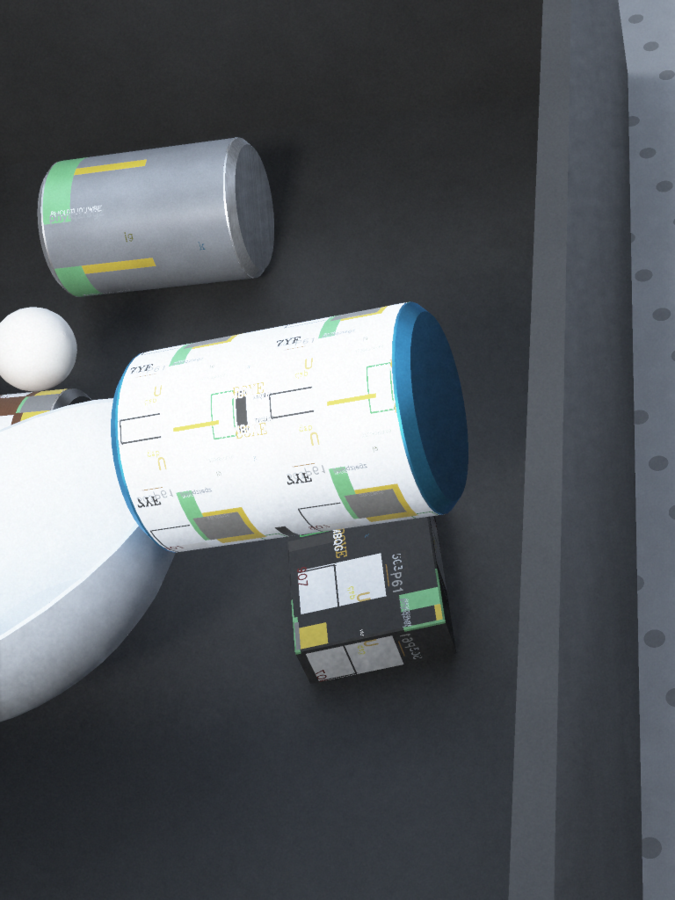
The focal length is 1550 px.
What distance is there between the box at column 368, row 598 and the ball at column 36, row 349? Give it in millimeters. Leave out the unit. 196
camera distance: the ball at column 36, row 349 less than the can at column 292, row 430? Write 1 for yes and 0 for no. 0
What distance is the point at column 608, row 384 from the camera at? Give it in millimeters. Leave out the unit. 596
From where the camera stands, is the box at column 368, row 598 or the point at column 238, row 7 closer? box at column 368, row 598
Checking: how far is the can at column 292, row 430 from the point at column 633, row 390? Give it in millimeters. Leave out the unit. 264
